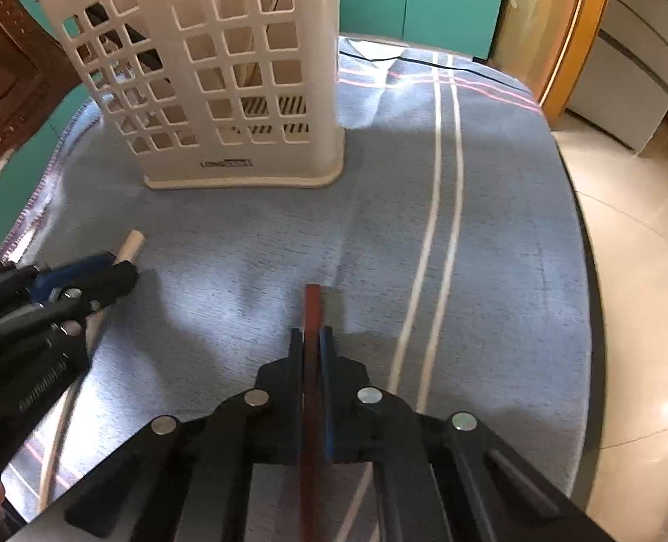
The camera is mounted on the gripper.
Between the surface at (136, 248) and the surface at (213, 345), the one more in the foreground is the surface at (213, 345).
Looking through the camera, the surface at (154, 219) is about 6.2 inches away.
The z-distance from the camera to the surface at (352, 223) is 6.0 inches.
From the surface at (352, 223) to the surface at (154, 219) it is 4.6 inches.
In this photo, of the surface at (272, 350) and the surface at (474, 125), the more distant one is the surface at (474, 125).
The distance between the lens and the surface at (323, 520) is 3.5 inches.
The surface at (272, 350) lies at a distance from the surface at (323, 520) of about 3.0 inches.
